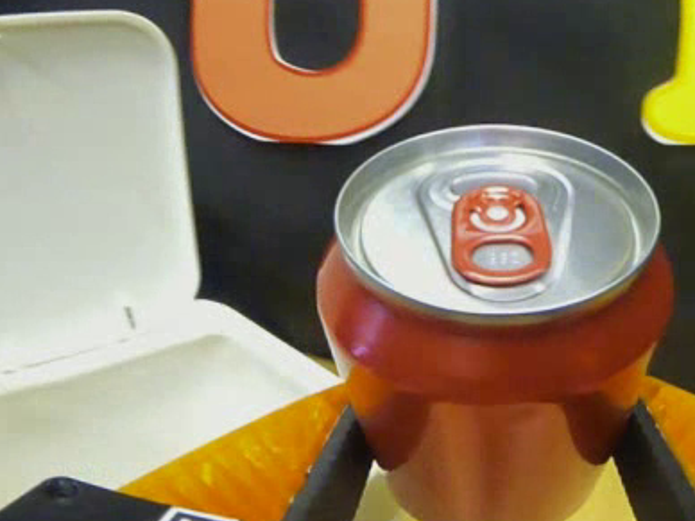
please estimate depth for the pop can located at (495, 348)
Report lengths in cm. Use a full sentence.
The z-distance from the camera to the pop can located at (495, 348) is 8.7 cm.
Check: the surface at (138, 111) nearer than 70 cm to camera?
Yep.
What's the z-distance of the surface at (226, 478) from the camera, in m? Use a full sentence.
From the lens, the surface at (226, 478) is about 0.113 m away.
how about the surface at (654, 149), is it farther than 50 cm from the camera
Nope.
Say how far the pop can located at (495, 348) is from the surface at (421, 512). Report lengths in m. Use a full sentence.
Measured in 3D, the distance from the pop can located at (495, 348) to the surface at (421, 512) is 0.084 m.
